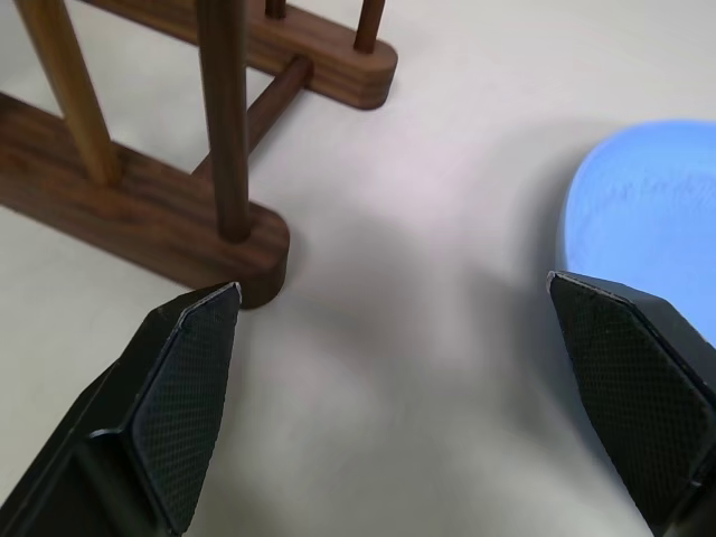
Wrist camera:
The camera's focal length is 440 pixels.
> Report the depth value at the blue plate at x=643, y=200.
around 16.9cm
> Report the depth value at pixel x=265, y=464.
around 10.0cm
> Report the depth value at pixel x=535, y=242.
around 15.6cm
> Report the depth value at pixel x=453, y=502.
around 10.3cm
